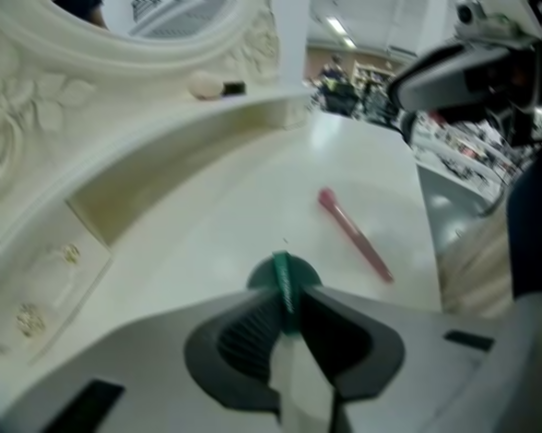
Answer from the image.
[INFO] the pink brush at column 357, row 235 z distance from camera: 14 cm.
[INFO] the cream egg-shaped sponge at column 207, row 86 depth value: 18 cm.
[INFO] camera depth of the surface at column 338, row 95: 199 cm.
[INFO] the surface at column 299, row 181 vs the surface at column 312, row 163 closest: The surface at column 299, row 181.
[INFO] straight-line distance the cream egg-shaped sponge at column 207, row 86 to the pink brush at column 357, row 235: 26 cm.
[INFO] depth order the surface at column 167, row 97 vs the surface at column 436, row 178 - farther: The surface at column 436, row 178.
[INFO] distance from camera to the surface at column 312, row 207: 18 cm.
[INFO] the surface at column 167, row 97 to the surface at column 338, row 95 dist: 267 cm.
